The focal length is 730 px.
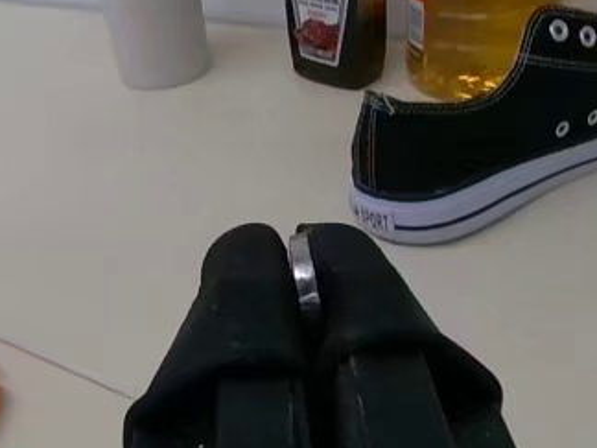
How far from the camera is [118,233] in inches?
15.81

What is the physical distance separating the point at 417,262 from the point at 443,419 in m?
0.304

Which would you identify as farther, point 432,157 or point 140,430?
point 432,157

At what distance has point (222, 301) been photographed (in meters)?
0.075

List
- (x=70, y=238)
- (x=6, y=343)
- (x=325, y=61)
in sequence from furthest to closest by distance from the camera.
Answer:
(x=325, y=61), (x=70, y=238), (x=6, y=343)

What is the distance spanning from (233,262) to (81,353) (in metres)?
0.269

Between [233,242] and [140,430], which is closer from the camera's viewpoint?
[140,430]

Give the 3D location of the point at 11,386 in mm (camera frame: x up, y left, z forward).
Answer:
(-72, 127, 315)

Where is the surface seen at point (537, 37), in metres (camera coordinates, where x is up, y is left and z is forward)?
(0.092, -0.117, 0.371)

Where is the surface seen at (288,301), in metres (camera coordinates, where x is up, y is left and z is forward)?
(-0.008, 0.001, 0.077)

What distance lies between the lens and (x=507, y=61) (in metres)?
0.462

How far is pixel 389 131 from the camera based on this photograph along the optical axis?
1.143 ft

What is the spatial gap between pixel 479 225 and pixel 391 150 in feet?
0.204

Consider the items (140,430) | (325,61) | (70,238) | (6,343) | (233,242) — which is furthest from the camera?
(325,61)

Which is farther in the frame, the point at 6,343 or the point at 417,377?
the point at 6,343

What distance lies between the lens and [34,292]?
0.365m

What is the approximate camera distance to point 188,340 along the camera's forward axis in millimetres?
70

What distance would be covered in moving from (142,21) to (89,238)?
202mm

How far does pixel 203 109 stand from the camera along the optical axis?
51.8cm

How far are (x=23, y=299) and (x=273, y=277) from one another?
314mm

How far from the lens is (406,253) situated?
0.371 meters

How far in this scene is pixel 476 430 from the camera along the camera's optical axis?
68 millimetres

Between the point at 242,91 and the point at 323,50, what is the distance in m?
0.067
